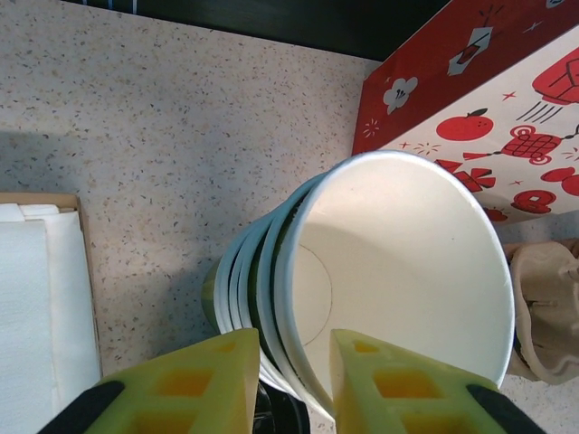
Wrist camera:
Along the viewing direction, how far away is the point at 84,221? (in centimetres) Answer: roughly 24.2 cm
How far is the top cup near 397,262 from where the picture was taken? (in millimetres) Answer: roughly 153 mm
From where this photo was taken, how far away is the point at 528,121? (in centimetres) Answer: roughly 24.9 cm
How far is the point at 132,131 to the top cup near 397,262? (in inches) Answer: roughly 8.9 in
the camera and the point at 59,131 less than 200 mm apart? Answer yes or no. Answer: no
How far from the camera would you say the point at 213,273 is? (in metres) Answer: roughly 0.266 m
